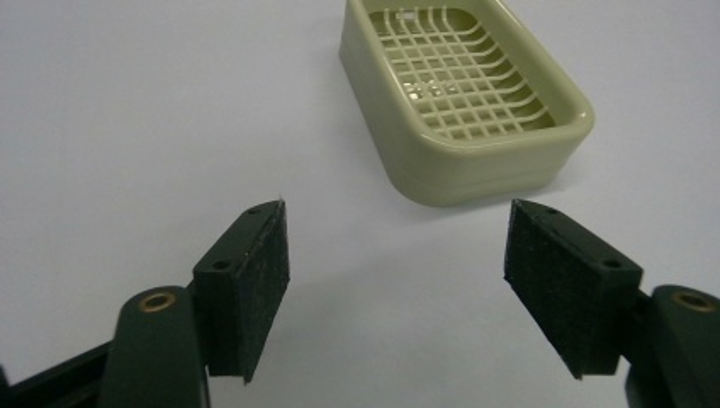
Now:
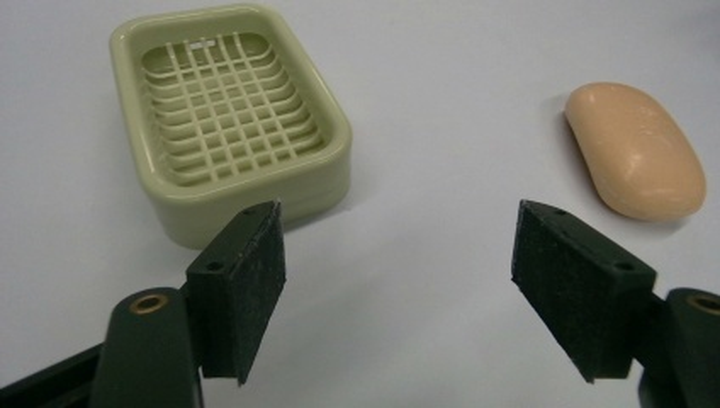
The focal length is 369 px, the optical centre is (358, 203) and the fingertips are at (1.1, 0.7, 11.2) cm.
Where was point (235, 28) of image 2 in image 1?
[444, 2]
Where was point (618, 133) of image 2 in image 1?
out of view
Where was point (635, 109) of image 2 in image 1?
out of view
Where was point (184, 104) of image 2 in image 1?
[406, 67]
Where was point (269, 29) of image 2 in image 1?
[481, 6]
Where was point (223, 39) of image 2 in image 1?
[432, 12]
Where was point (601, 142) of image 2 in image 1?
out of view
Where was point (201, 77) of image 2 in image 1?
[416, 44]
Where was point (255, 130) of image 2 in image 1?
[477, 99]
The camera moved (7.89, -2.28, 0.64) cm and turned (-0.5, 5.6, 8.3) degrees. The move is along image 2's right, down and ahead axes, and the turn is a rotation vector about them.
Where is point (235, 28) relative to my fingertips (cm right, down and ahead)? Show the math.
In image 1: (444, 2)
Lens distortion: small
Corrected for the turn = (444, 2) rotated by (0.5, -5.6, -8.3) degrees = (378, -7)
Shift in x = 378 - 235 = 143 px
Pixels from centre = 378 - 358 = 20 px
Depth = (focal length × move right - pixels from centre × move ahead) / shift = (369 × 7.89 - 20 × 0.64) / 143 = (2911.41 - 12.8) / 143 = 2898.61 / 143 = 20.3 cm
Right of the camera = (x - centre x) × depth / focal length = (235 - 358) × 20.3 / 369 = -6.8 cm
Down from the camera = (y - centre y) × depth / focal length = (28 - 203) × 20.3 / 369 = -9.6 cm
Offset = (right, down, depth) - fingertips = (-6.8, -9.6, 20.3) - (1.1, 0.7, 11.2) = (-7.9, -10.3, 9.1) cm
Between the fingers? no
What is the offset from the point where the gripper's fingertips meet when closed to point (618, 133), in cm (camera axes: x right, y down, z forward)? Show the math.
In image 1: out of view, so can't triangulate
Depth ≈ 18.3 cm
Right of the camera ≈ 13.1 cm
Down from the camera ≈ -3.5 cm
Offset = (right, down, depth) - fingertips = (13.1, -3.5, 18.3) - (1.1, 0.7, 11.2) = (12.0, -4.2, 7.1) cm
Between the fingers? no
